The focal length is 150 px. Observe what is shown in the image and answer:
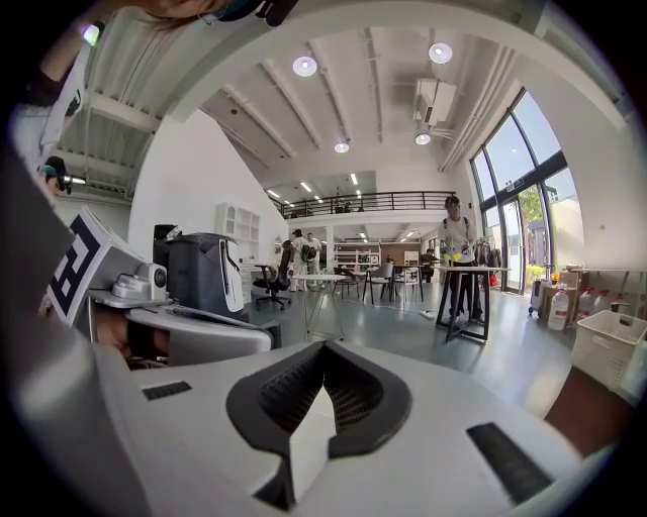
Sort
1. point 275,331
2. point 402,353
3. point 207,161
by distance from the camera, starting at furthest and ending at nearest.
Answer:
point 207,161 → point 402,353 → point 275,331

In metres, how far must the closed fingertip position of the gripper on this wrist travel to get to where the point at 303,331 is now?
1.731

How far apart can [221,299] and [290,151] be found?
23.518ft

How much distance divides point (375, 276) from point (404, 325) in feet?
3.749

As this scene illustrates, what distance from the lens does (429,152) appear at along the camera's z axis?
16.101 feet

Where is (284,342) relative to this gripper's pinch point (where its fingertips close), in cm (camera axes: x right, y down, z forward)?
(-39.3, 75.3, 129.0)

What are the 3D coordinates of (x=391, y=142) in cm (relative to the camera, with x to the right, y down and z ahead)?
(279.7, -499.5, 513.7)

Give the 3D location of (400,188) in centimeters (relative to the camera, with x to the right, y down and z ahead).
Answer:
(313.3, -304.8, 557.2)

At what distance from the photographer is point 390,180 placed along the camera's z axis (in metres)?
5.692

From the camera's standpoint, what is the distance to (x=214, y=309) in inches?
48.74

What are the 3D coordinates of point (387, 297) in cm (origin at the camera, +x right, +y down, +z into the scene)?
(137.6, 77.4, 316.8)

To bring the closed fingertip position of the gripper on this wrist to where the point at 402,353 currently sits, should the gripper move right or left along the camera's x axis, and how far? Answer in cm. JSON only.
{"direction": "right", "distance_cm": 69.4}

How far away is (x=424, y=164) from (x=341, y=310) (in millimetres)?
6890

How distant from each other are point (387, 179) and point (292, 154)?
444.2 centimetres

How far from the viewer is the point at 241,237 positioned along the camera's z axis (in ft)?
9.451

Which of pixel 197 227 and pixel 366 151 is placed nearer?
pixel 197 227

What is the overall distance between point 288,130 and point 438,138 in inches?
232.70

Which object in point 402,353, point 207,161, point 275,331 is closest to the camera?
point 275,331

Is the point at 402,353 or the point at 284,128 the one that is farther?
the point at 284,128

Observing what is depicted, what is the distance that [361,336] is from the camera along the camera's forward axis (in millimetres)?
1520

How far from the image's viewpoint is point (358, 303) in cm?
279.1

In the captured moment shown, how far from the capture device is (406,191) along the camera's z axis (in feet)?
18.032

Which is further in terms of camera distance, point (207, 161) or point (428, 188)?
point (428, 188)

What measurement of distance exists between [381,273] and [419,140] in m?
4.886

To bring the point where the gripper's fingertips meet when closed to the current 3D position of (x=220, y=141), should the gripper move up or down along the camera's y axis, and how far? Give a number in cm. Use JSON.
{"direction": "up", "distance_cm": 248.6}

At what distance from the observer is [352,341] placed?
141.9 centimetres

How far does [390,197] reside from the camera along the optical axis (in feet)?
18.647
